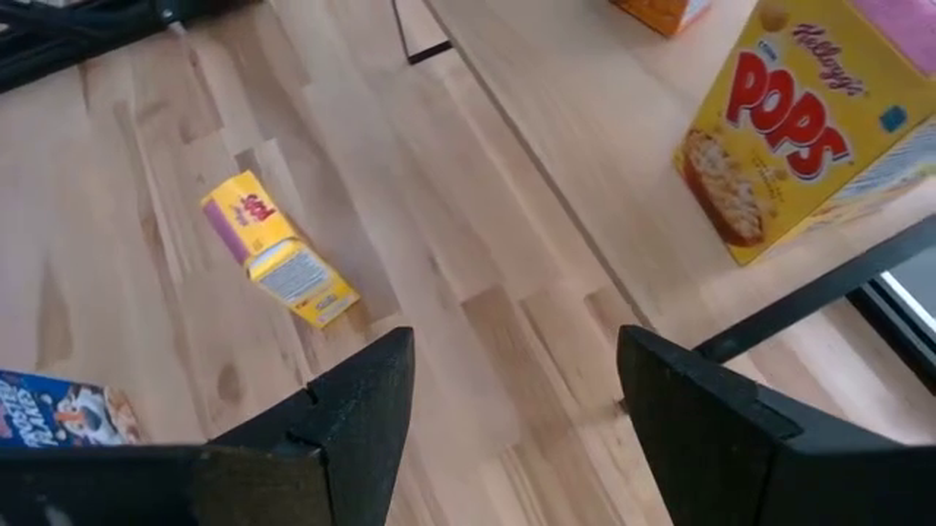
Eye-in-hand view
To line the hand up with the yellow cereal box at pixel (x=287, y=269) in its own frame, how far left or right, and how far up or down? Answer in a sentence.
Aligning the claw with the yellow cereal box at pixel (x=287, y=269) in the end effector's frame takes 13 cm to the left and 5 cm down.
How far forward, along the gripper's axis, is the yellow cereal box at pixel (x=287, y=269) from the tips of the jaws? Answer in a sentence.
Along the tool axis, the yellow cereal box at pixel (x=287, y=269) sits beyond the tool tip by 18 cm.
